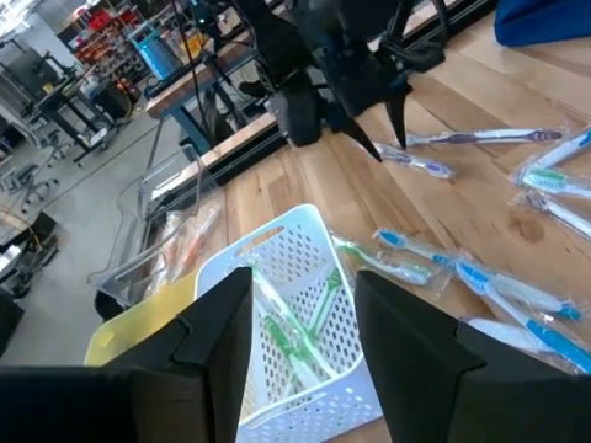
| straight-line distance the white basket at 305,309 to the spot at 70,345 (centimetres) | 255.6 |
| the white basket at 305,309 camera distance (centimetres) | 41.1 |
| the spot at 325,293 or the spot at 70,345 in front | spot at 325,293 |
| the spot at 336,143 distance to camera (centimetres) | 62.3 |
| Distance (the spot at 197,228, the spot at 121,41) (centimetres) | 564.0 |
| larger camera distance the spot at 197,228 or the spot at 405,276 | spot at 197,228 |
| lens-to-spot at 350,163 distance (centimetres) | 56.7 |
